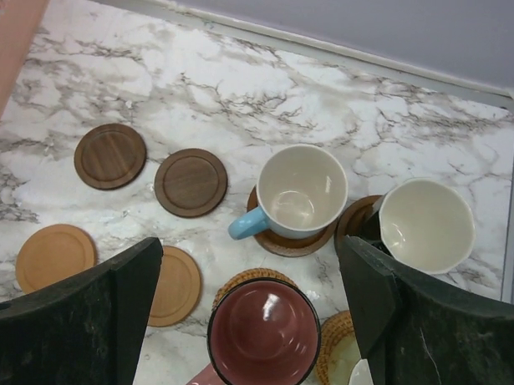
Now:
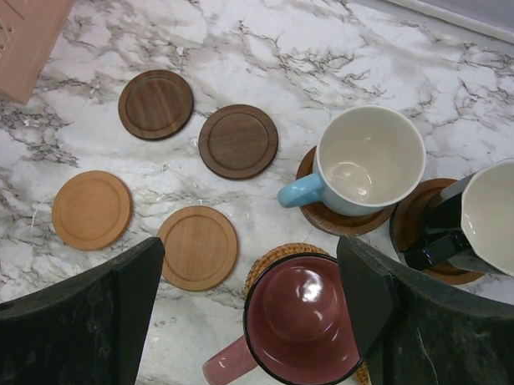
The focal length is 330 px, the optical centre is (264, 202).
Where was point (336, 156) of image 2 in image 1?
[277, 188]
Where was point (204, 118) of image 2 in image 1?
[157, 164]
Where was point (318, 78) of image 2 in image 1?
[257, 118]
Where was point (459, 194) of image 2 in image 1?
[378, 211]
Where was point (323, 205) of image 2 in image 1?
[273, 232]
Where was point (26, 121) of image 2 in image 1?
out of view
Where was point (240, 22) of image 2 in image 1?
[182, 74]
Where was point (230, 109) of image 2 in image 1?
[181, 154]
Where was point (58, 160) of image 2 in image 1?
[18, 218]
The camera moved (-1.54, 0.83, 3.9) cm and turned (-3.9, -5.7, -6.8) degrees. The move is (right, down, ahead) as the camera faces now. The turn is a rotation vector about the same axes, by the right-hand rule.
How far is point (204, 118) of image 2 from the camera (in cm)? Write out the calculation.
Match in image 1: (157, 164)
Lens distortion: small
Without the rotation = (157, 164) rotated by (3.9, 5.7, 6.8) degrees = (198, 132)
Disparity in y = 132 − 118 = 14 px
Pixels from centre = 132 − 202 = -70 px
Depth = (focal length × move down − pixels from centre × move ahead) ÷ disparity = (330 × 0.83 − (-70) × 3.9) ÷ 14 = (273.9 − (-273)) ÷ 14 = 546.9 ÷ 14 = 39.1 cm
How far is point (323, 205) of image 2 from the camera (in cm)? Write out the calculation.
Match in image 1: (273, 232)
Lens distortion: small
Without the rotation = (273, 232) rotated by (3.9, 5.7, 6.8) degrees = (304, 212)
Disparity in x = 304 − 323 = -19 px
Pixels from centre = 304 − 264 = 40 px
Depth = (focal length × move right − pixels from centre × move ahead) ÷ disparity = (330 × (-1.54) − 40 × 3.9) ÷ (-19) = (-508.2 − 156) ÷ (-19) = -664.2 ÷ (-19) = 35.0 cm
